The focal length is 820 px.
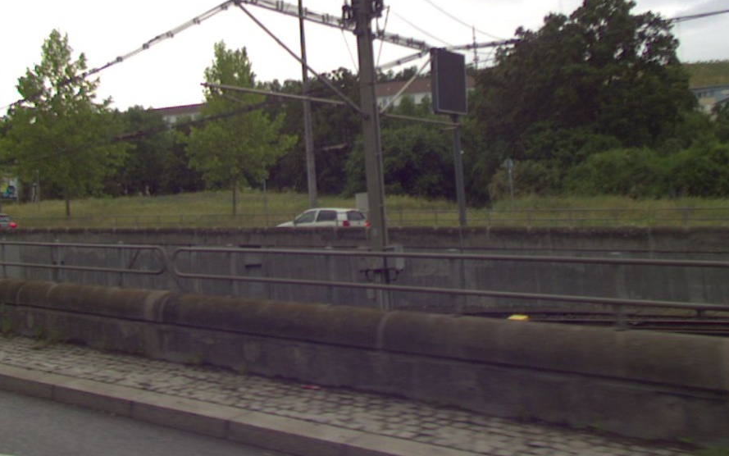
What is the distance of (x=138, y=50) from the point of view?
612 inches

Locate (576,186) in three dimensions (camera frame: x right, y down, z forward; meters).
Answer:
(11.24, -2.20, 44.99)

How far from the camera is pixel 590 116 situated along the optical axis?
50208 millimetres

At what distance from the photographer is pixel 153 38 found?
15.0m

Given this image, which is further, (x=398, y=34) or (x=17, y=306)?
(x=398, y=34)

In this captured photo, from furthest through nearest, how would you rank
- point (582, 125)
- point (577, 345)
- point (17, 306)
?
point (582, 125)
point (577, 345)
point (17, 306)

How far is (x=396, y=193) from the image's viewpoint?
56.2 metres

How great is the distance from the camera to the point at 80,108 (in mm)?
54549

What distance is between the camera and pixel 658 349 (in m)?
14.4

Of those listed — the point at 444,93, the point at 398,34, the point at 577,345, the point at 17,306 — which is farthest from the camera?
the point at 444,93

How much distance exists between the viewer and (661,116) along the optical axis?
48399mm

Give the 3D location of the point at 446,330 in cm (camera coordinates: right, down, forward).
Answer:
(179, 222, 1856)

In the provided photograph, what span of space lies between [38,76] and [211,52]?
16433 millimetres

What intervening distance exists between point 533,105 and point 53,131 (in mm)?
32946

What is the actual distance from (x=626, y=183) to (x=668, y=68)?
11.7 metres

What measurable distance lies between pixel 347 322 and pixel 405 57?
6.91 metres

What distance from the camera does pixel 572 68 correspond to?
47.6m

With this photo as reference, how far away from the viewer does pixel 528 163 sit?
47.9 metres

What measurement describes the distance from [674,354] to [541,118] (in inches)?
1620

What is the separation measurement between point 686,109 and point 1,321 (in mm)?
49321

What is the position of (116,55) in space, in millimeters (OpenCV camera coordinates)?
(-4932, -3340, 15771)
